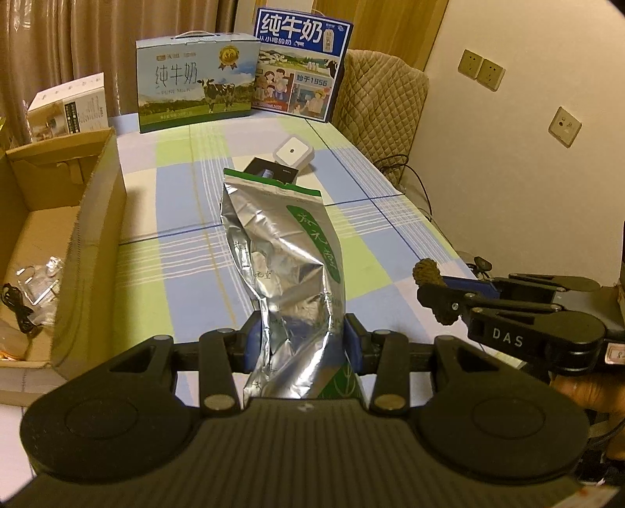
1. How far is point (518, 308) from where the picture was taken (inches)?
5.2in
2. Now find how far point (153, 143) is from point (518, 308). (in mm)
640mm
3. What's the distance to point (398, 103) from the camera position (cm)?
88.4cm
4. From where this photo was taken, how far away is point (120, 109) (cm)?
118.6cm
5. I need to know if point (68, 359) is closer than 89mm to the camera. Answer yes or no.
no
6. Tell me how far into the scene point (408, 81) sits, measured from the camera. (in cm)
83.8cm
